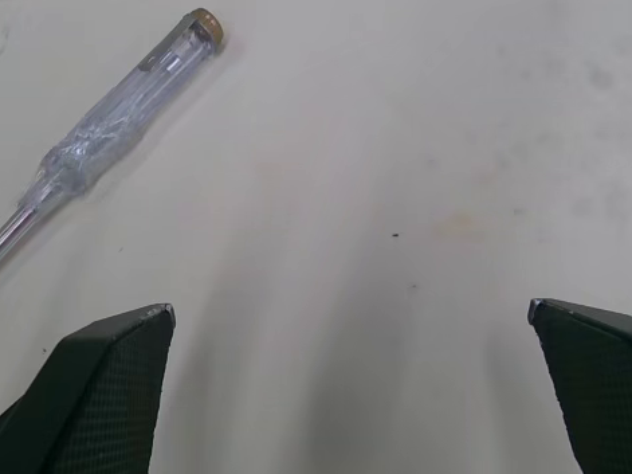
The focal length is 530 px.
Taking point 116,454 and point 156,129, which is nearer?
point 116,454

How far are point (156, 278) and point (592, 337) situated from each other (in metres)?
0.117

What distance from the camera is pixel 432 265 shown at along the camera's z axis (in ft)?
0.494

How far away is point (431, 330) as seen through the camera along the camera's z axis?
142 millimetres

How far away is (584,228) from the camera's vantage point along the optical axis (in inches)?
6.05

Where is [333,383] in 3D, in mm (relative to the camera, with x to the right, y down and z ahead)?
(5, 39, 138)

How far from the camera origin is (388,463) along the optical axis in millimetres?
127

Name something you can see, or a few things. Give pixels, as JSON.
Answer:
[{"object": "clear-handled tester", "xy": [86, 147]}]

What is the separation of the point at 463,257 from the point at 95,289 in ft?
0.359

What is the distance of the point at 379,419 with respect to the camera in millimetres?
133

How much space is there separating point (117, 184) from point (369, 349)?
0.317 feet

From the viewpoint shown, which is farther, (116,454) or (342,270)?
(342,270)

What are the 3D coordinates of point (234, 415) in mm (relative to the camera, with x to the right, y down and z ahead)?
(-22, 47, 136)

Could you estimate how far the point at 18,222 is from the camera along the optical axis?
15.9cm

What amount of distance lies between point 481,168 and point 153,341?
4.48 inches

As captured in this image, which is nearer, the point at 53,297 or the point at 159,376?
the point at 159,376

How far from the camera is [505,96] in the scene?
17.3 cm

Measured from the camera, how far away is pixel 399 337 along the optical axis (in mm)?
142
